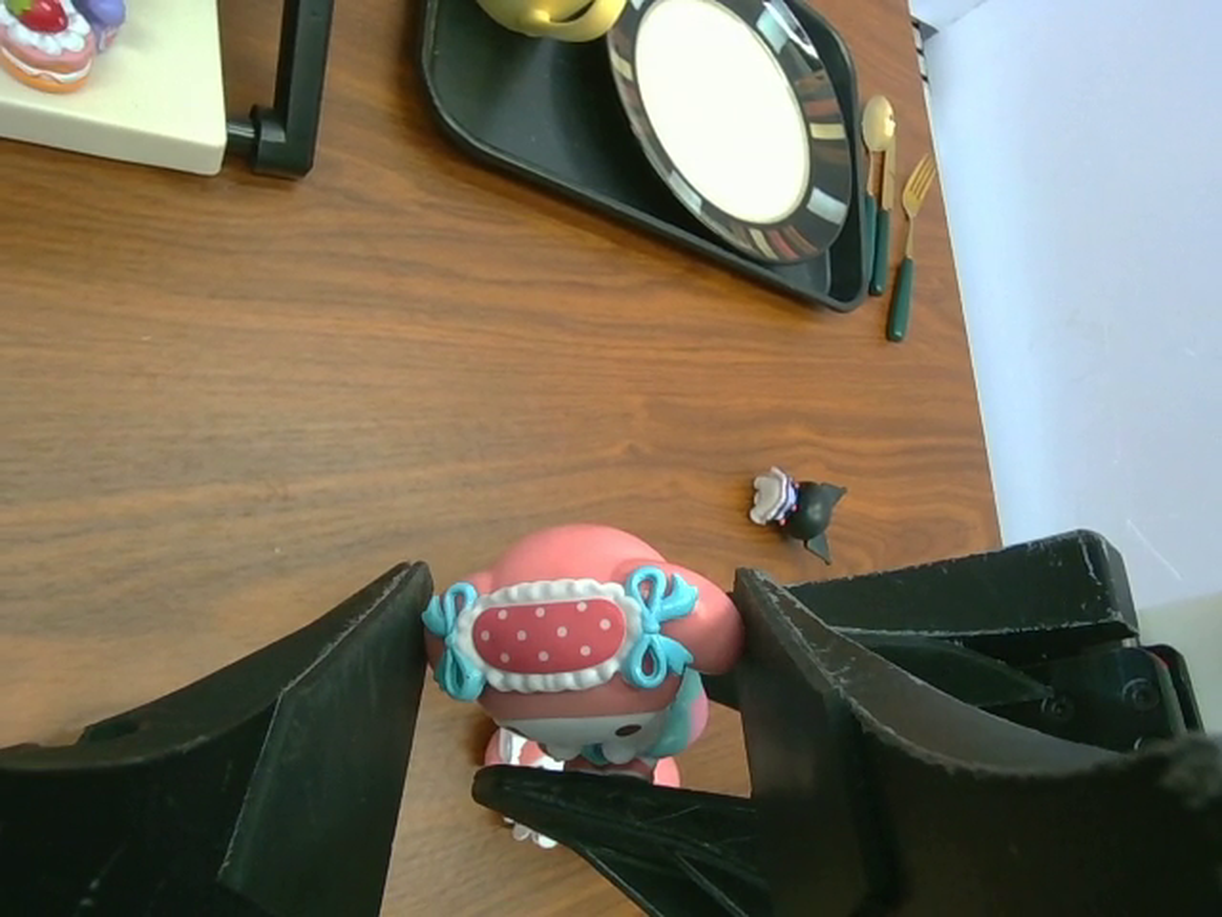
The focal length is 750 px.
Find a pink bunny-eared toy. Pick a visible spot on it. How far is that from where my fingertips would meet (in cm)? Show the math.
Where the fingertips would meet: pixel (582, 587), depth ~ 14.8 cm
Pink bunny-eared toy: pixel (583, 639), depth ~ 11.2 cm
Forward = object depth - fingertip depth = 11.2 - 14.8 = -3.6 cm
Right of the fingertips ~ 0.2 cm
Down from the fingertips ~ 0.2 cm
Total distance = sqrt(forward**2 + right**2 + down**2) = sqrt((-3.6)**2 + 0.2**2 + 0.2**2) = 3.6 cm
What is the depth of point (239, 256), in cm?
30.2
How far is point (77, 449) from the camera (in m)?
0.26
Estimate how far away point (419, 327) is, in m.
0.34
